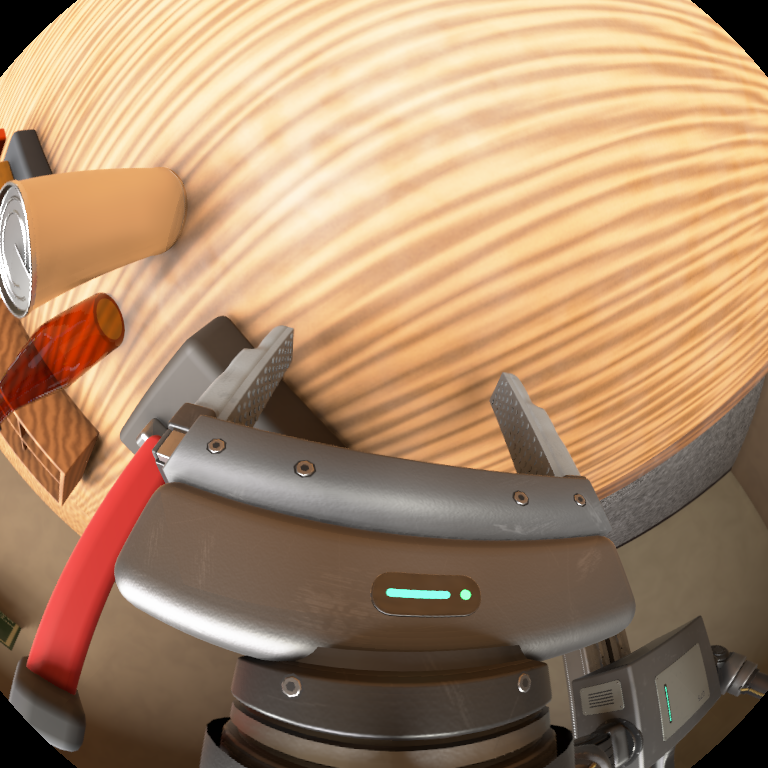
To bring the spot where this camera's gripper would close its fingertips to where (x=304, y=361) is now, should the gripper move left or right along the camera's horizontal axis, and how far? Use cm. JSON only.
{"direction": "left", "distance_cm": 6.0}

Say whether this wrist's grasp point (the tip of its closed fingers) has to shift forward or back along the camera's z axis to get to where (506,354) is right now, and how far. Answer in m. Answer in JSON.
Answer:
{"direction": "forward", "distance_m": 0.028}

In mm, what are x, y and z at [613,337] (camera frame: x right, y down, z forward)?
(165, -34, 167)

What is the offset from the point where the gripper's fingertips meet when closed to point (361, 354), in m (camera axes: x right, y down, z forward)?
(-0.022, -0.009, 0.033)

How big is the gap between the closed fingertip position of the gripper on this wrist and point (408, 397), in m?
0.054

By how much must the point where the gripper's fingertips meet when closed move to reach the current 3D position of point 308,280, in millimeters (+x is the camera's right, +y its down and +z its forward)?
(-51, -50, 8)

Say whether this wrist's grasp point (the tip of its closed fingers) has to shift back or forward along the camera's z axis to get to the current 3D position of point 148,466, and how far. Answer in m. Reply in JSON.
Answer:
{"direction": "back", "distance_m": 0.032}

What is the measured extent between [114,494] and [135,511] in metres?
0.014

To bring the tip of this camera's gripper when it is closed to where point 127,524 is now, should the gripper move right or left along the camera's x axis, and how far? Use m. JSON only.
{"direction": "left", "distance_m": 0.133}

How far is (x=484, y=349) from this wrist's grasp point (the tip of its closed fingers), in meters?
0.064

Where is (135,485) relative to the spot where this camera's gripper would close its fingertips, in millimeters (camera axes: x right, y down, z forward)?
(-136, 62, -44)

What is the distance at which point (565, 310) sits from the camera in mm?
161

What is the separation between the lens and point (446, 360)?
0.185 meters

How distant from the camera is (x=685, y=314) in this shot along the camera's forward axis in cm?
14.8

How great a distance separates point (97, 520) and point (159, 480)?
0.045 meters

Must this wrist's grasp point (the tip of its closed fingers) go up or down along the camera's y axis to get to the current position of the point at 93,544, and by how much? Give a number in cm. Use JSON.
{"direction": "down", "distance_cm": 8.2}

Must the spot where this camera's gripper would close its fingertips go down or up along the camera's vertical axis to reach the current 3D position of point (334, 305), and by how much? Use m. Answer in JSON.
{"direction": "up", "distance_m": 0.036}

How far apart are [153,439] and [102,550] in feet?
0.237

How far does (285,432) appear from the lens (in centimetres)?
17.0

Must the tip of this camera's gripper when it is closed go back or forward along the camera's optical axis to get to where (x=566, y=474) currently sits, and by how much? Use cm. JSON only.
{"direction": "back", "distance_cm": 6.3}
